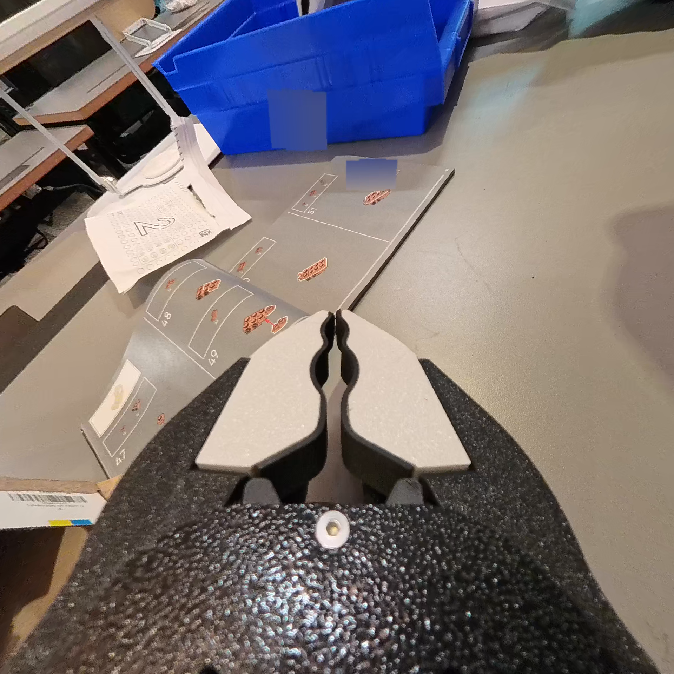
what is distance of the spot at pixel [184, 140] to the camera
around 322 millimeters
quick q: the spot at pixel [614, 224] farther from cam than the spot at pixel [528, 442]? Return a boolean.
true
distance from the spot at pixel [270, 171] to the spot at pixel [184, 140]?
around 101 millimeters
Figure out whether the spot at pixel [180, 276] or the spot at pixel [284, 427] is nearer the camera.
the spot at pixel [284, 427]
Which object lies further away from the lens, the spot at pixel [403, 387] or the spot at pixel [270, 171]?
the spot at pixel [270, 171]
